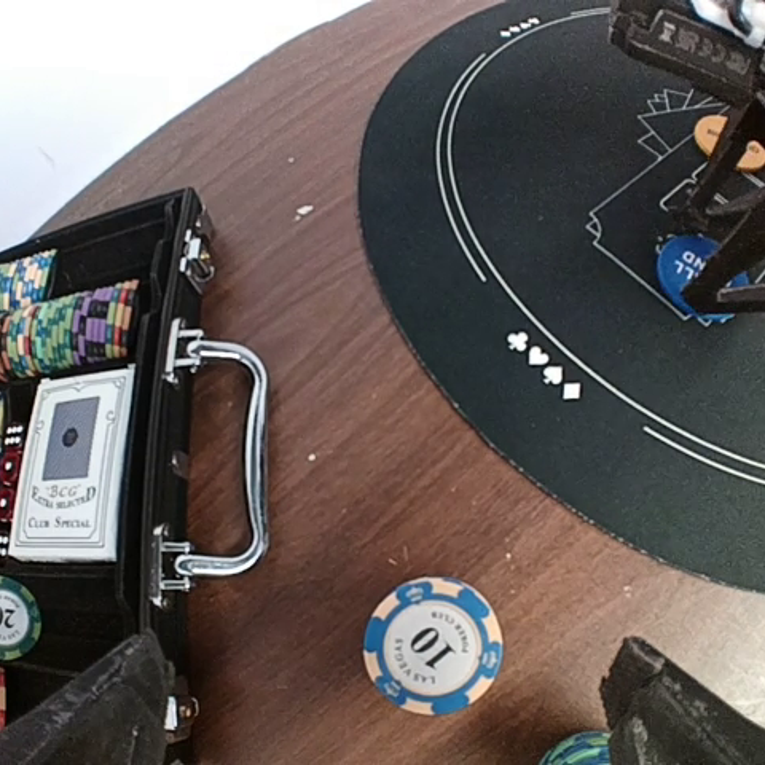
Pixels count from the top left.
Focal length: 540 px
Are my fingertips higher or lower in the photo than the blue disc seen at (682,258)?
Lower.
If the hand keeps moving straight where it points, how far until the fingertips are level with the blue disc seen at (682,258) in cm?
17.2cm.
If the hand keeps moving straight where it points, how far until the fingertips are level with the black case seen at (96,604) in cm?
8.5cm.
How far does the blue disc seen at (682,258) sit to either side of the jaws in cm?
Right 14.3cm.
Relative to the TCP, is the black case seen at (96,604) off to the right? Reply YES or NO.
NO.
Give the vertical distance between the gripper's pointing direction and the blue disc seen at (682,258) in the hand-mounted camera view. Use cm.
Up 5.5cm.
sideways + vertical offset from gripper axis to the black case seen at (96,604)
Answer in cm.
Left 13.0cm, then down 8.2cm.
